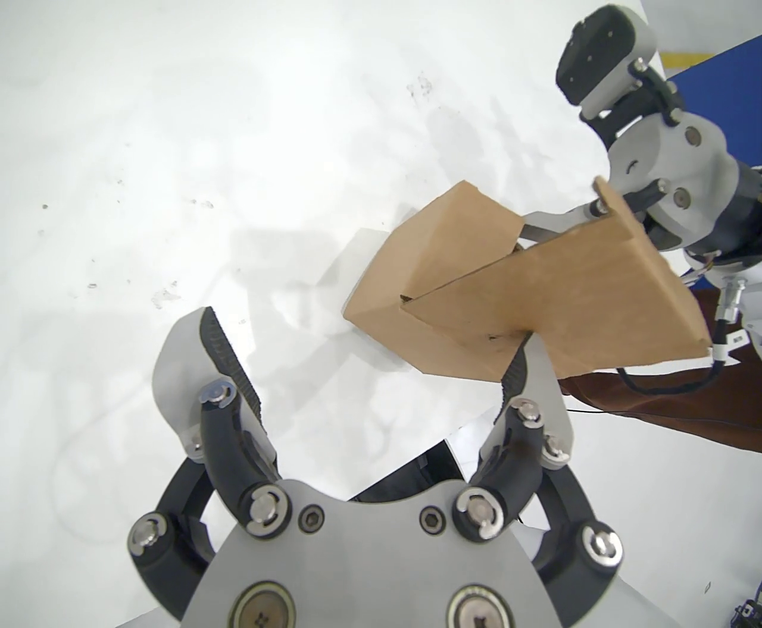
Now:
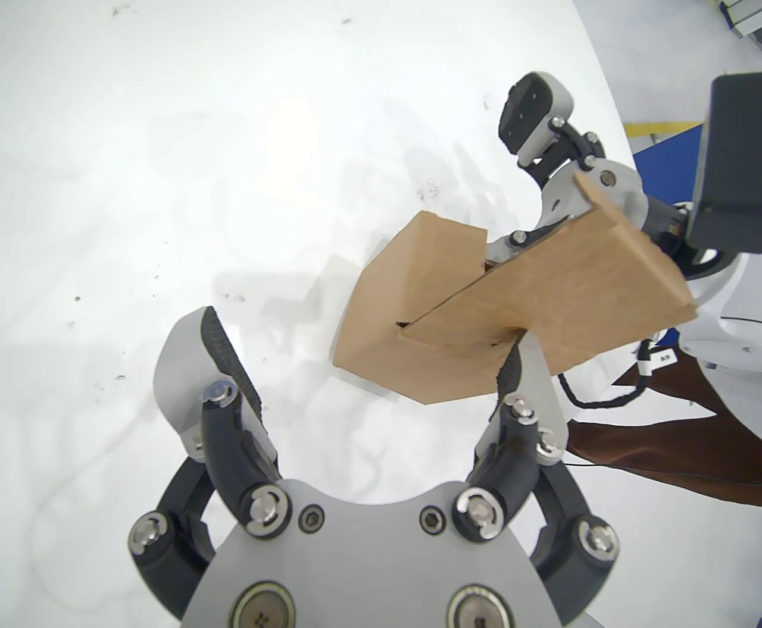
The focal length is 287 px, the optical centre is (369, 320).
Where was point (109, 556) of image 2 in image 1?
[97, 462]
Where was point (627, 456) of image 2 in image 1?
[643, 404]
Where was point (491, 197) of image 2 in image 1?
[495, 96]
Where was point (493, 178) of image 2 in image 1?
[497, 75]
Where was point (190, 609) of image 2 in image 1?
on the gripper
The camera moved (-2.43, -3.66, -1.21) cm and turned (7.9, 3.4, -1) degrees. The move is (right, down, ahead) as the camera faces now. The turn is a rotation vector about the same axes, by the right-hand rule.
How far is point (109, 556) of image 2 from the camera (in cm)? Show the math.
In image 1: (97, 462)
Lens distortion: too large to triangulate
Depth by eye ~ 15.5 cm
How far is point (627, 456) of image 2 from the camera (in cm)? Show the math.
In image 1: (643, 404)
Lens distortion: too large to triangulate
Depth by eye ~ 76.0 cm
